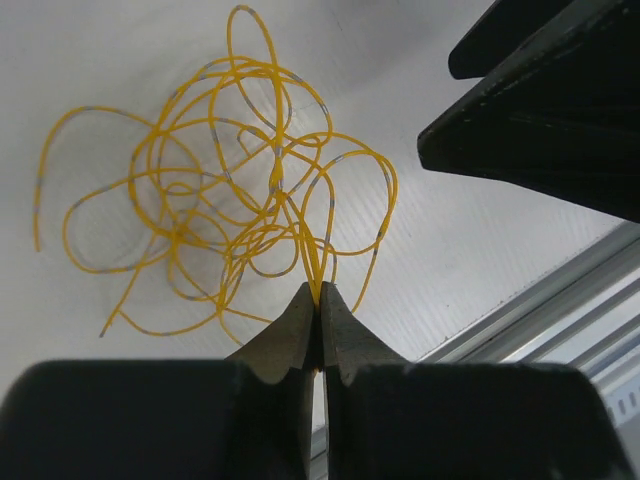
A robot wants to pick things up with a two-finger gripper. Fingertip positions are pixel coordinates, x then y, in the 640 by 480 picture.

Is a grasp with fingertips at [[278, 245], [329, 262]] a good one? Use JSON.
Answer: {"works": true}

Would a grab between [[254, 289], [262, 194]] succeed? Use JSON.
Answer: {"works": false, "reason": "misses"}

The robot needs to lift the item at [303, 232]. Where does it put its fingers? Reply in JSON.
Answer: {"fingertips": [[262, 253], [347, 237]]}

